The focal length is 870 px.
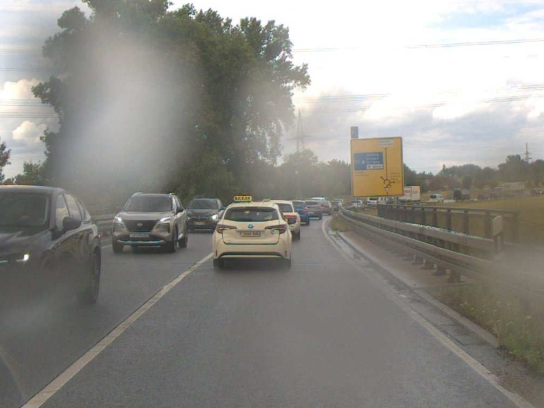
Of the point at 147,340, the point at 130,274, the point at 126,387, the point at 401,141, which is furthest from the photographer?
the point at 401,141

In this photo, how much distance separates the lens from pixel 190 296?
542 inches

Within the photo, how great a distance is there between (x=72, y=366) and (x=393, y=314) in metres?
4.94

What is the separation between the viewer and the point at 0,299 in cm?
1016

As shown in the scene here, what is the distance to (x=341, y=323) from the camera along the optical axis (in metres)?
10.9

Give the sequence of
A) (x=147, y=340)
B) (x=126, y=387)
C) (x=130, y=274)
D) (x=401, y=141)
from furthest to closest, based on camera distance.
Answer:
1. (x=401, y=141)
2. (x=130, y=274)
3. (x=147, y=340)
4. (x=126, y=387)

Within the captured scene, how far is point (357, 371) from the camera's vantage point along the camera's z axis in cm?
791

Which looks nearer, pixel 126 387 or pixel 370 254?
pixel 126 387

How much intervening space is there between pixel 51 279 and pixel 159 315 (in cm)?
184

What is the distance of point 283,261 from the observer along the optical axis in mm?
19113

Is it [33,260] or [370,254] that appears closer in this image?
[33,260]

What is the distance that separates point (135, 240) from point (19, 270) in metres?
15.3

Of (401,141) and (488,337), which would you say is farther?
(401,141)

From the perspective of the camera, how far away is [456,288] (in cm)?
1352

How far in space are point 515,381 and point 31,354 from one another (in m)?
4.76

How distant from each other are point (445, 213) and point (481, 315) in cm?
1050

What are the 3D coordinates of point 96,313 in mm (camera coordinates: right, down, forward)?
(-2401, 1427, 11832)

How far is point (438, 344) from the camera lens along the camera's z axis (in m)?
9.37

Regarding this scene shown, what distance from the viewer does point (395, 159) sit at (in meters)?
68.8

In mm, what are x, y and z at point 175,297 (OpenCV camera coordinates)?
(-1559, 1439, 13975)

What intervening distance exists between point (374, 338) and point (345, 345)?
0.45 meters

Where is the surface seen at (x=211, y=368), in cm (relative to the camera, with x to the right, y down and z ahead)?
(-55, 145, 799)

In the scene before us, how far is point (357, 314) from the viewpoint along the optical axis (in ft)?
38.3
